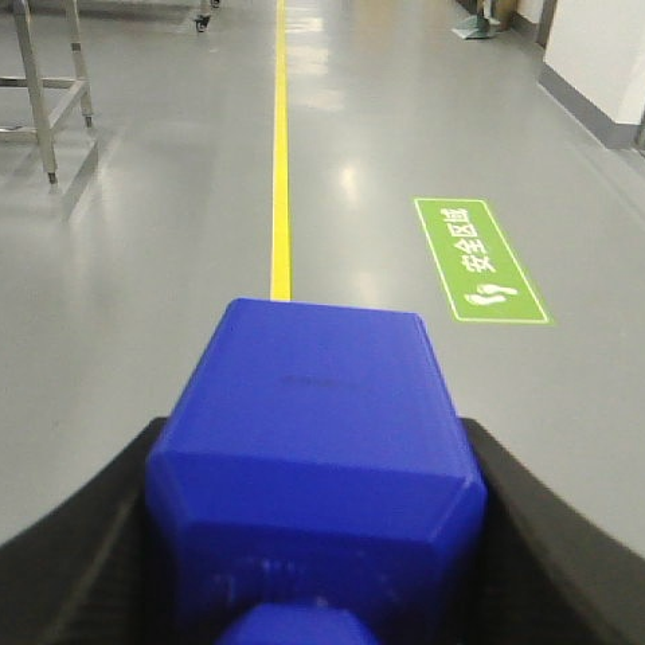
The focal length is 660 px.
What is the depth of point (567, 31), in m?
3.42
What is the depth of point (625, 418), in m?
1.57
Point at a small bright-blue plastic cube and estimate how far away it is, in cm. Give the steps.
Position in the image: (311, 445)
Edge pixels: (147, 471), (480, 471)
Size in the image = 480 − 147 = 333 px
True size ≈ 4.6 cm
Depth = focal length × true size / size in the image = 660 × 4.6 / 333 = 9.1 cm
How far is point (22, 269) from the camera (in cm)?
192.8
